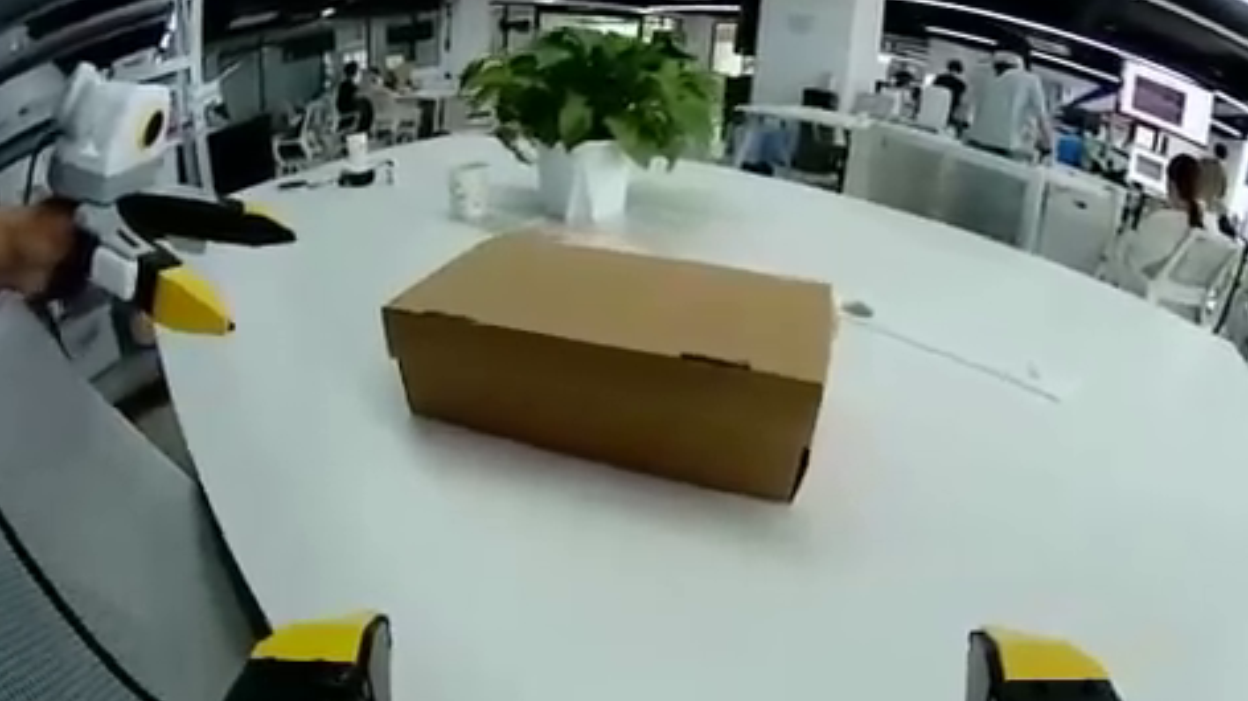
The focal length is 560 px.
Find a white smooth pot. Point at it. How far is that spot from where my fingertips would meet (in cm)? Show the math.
Where the fingertips would meet: pixel (725, 598), depth ≈ 12.8 cm
White smooth pot: pixel (585, 183), depth ≈ 79.0 cm
Forward = object depth − fingertip depth = 79.0 − 12.8 = 66.2 cm
Right of the fingertips ≈ -15.0 cm
Down from the fingertips ≈ -33.4 cm
Straight-line distance = √(forward² + right² + down²) = √(66.2² + (-15.0)² + (-33.4)²) = 75.7 cm
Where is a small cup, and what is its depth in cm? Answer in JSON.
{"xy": [469, 183], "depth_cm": 80.6}
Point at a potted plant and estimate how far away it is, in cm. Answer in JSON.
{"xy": [590, 104], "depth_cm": 70.8}
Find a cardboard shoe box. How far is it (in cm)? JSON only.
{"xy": [649, 363], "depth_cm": 31.2}
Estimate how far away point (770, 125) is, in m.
4.311
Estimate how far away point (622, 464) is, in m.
0.360
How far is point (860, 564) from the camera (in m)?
0.298
